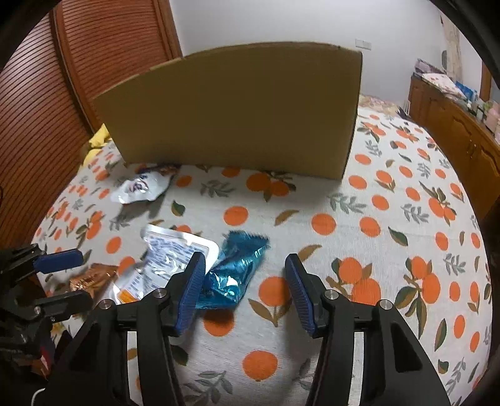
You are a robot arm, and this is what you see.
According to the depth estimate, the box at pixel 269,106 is 136 mm from the camera.
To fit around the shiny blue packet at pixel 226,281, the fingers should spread 25 mm.
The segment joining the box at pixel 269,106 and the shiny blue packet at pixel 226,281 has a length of 131 mm.
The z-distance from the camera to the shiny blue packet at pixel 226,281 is 111 mm.
